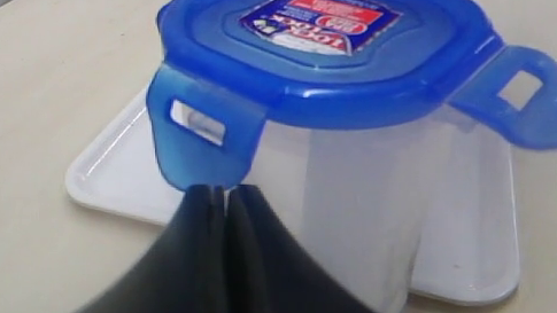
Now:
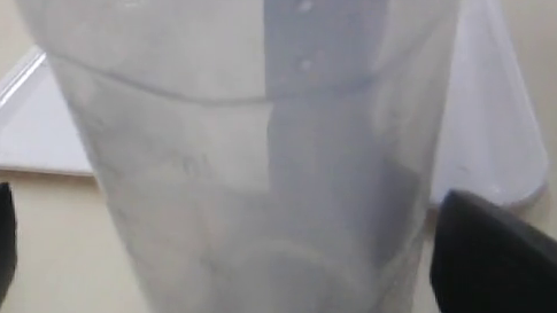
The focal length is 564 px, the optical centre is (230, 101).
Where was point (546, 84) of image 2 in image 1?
[533, 206]
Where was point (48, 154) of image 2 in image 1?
[135, 204]
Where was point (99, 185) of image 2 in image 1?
hidden
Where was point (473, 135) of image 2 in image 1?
[467, 241]
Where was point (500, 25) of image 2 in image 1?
[505, 148]
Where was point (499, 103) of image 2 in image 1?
[492, 217]
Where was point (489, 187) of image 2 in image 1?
[472, 285]
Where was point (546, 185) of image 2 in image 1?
[516, 289]
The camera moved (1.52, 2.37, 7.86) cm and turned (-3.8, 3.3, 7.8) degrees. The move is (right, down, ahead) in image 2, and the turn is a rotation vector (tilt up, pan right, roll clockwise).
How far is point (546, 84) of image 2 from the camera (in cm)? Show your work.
Same point in image 1: (533, 206)
Lens distortion: small
Corrected for the turn = (533, 206) rotated by (3.8, -3.3, -7.8) degrees = (499, 127)
Parallax in x = 499 - 546 = -47 px
Pixels from centre = 499 - 230 = 269 px
Depth = (focal length · move right - pixels from centre · move ahead) / parallax = (564 · 1.52 - 269 · 7.86) / (-47) = (857.28 - 2114.34) / (-47) = -1257.06 / (-47) = 26.7 cm
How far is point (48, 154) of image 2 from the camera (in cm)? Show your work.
Same point in image 1: (135, 204)
Lens distortion: small
Corrected for the turn = (135, 204) rotated by (3.8, -3.3, -7.8) degrees = (115, 181)
Parallax in x = 115 - 48 = 67 px
Pixels from centre = 115 - 230 = -115 px
Depth = (focal length · move right - pixels from centre · move ahead) / parallax = (564 · 1.52 - (-115) · 7.86) / 67 = (857.28 - (-903.9)) / 67 = 1761.18 / 67 = 26.3 cm
